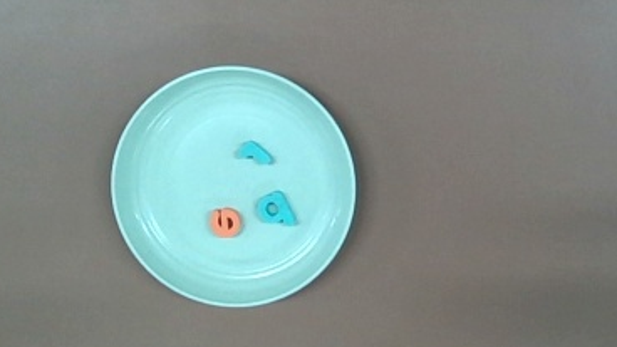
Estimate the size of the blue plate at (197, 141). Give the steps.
Real size ≈ 19.9 cm
Edge pixels: (111, 186), (354, 186)
Size in the image = 354 − 111 = 243 px
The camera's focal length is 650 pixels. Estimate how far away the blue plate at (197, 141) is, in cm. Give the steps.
Depth = focal length × real size ÷ size in the image = 650 × 19.9 ÷ 243 = 53.2 cm
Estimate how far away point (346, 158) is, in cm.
52.5
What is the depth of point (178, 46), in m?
0.538
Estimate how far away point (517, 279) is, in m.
0.563
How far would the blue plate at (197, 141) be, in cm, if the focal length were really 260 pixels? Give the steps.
Depth = focal length × real size ÷ size in the image = 260 × 19.9 ÷ 243 = 21.3 cm
